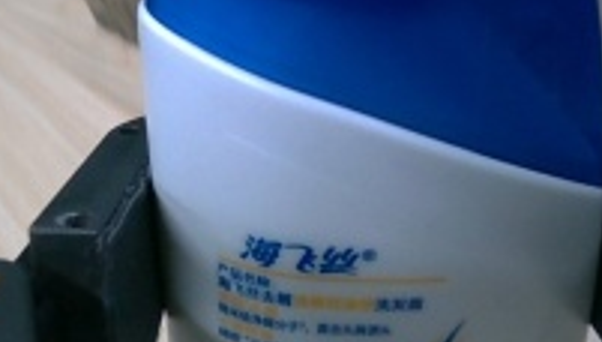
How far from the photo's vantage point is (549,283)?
7.9 centimetres

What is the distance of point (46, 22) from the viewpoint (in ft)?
1.254

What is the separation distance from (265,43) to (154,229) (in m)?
0.031

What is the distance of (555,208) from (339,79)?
3.0cm

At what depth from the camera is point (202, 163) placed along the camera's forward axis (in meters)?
0.074

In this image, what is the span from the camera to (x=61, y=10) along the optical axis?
38.6cm

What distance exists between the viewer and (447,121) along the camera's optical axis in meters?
0.069

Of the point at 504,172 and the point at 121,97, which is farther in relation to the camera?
the point at 121,97

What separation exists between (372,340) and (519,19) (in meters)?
0.039

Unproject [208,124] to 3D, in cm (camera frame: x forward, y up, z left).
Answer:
(7.2, 0.5, 1.0)

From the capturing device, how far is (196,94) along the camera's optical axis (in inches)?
2.82

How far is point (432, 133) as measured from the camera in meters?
0.069

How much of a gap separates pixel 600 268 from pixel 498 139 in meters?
0.030

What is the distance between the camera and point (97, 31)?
36.5cm

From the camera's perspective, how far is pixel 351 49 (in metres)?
0.066

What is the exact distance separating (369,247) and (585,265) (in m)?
0.030

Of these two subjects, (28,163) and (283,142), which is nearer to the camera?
(283,142)

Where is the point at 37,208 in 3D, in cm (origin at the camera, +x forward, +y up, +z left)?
(28.9, -1.6, 11.5)

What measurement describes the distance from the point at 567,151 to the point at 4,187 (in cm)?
28.2

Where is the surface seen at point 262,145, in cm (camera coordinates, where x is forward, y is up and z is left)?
(7.0, 0.3, 0.4)
